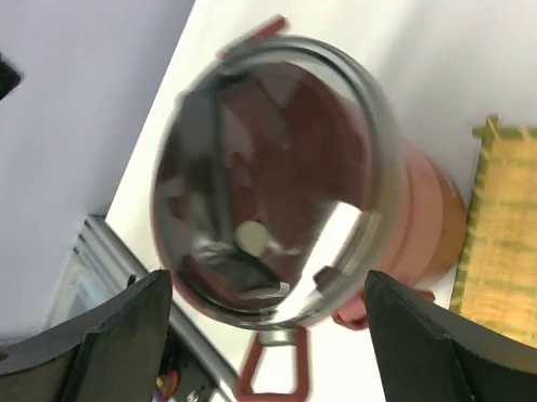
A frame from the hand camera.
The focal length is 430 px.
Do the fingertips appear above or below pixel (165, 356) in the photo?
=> above
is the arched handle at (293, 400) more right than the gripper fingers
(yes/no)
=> yes
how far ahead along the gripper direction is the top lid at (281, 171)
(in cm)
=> 7.3 cm
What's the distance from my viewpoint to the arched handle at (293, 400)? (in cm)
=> 17.4 cm
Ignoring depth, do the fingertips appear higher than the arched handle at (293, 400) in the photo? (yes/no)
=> yes
